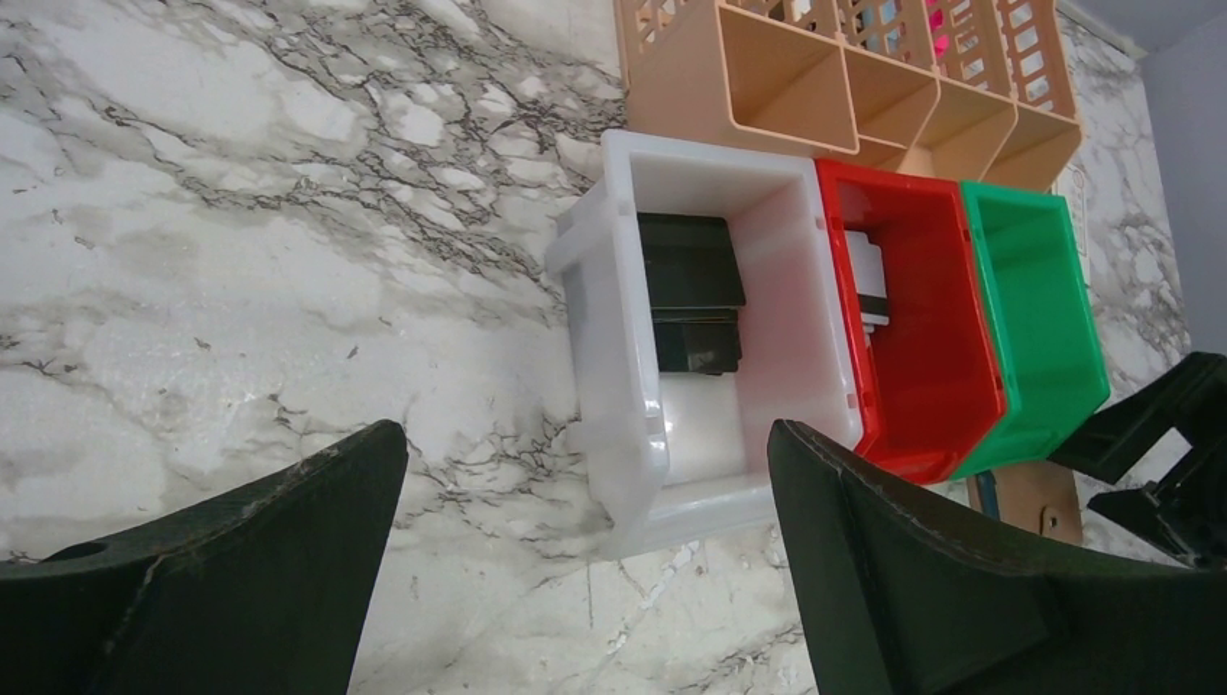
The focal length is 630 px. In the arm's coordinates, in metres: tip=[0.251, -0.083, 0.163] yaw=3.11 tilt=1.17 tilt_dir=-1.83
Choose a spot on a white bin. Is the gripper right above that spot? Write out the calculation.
White bin: at (692, 440)
Going straight down, the gripper lands at: (441, 471)
Offset right in the image ~ 0.132 m
Offset up in the image ~ 0.019 m
Image right, in the arm's axes = (cos(yaw), sin(yaw)) = (cos(3.11), sin(3.11)) = (-1.000, 0.032)
Image up, in the arm's axes = (-sin(yaw), cos(yaw)) = (-0.032, -1.000)
Move = offset right * image right + offset up * image up = 0.132 * (-1.000, 0.032) + 0.019 * (-0.032, -1.000) = (-0.133, -0.015) m
Target = tip + move = (0.251, -0.083) + (-0.133, -0.015) = (0.118, -0.098) m
Length of the move = sqrt((-0.133)**2 + (-0.015)**2) = 0.134 m
Lined up (within 0.02 m)? 0.134 >= 0.02, so no
